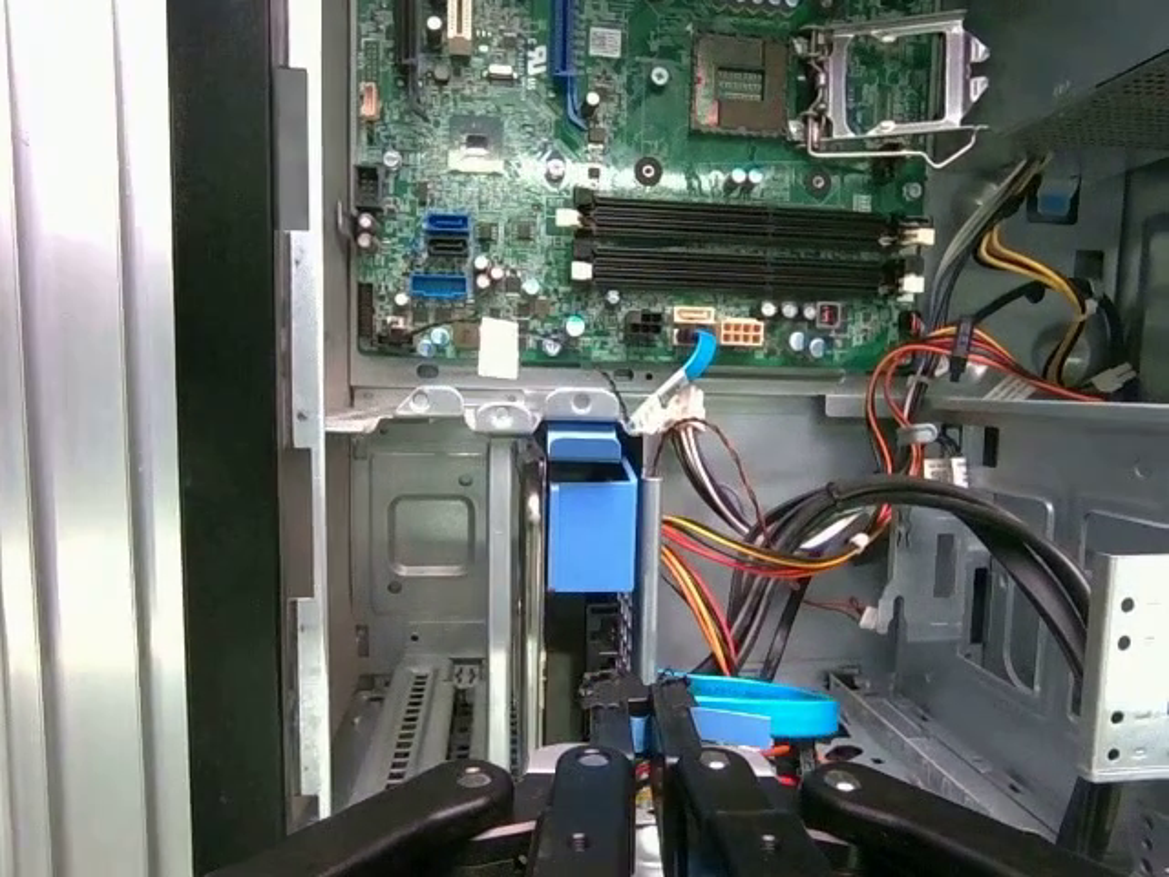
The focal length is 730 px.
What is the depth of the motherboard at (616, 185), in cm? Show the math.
Physical size ≈ 24.2 cm
Edges: (353, 185), (923, 185)
Size in the image = 923 − 353 = 570 px
Depth = focal length × physical size ÷ size in the image = 730 × 24.2 ÷ 570 = 31.0 cm
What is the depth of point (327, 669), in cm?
15.6
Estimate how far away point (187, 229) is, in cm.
13.8
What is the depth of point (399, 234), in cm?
29.1
